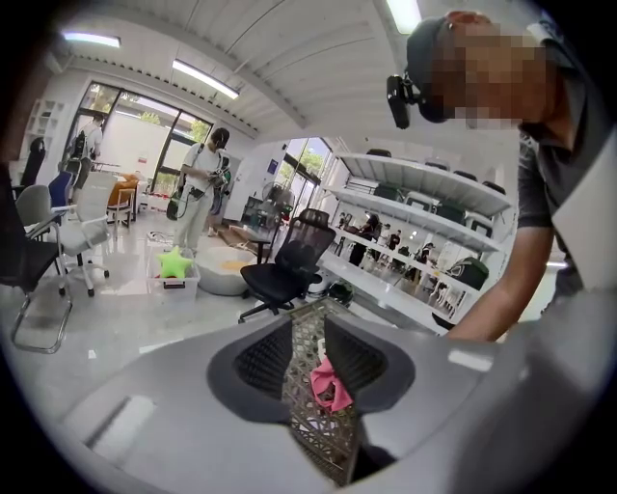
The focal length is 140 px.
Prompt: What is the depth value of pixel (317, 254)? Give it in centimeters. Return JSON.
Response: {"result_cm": 135.8}

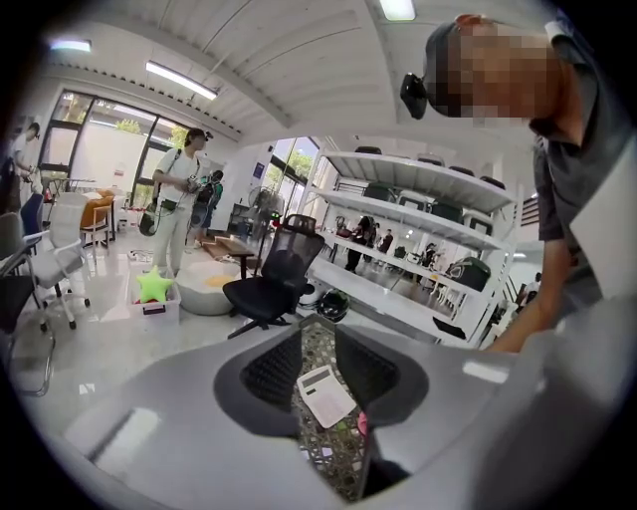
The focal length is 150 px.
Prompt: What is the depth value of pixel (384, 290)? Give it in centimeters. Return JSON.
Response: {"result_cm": 160.9}

